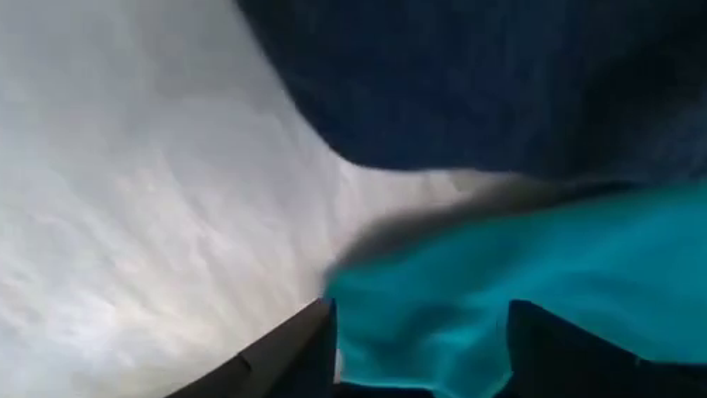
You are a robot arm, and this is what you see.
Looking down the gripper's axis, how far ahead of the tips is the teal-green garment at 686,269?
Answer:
2 centimeters
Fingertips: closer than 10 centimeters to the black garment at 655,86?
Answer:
yes
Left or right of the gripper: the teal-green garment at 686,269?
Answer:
right
